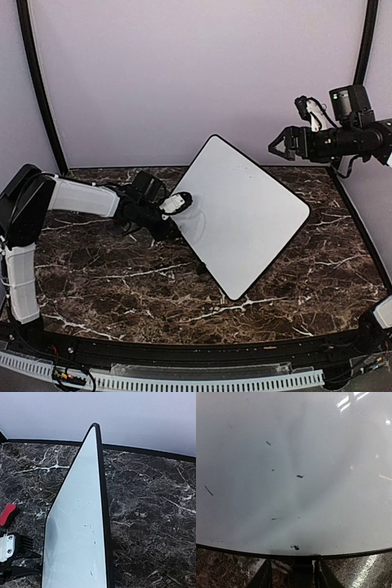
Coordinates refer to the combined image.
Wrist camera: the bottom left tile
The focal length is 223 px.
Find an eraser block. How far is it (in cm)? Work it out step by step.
Pixel: (5, 513)
Edges: (0, 526), (15, 504)
Size in the image = √((15 - 0)² + (526 - 504)²) = 27 px
Physical size ≈ 7.4 cm
Depth = focal length × physical size / size in the image = 223 × 7.4 / 27 = 61.1 cm
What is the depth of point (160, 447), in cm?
53.9
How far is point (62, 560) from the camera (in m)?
0.328
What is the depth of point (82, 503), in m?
0.286
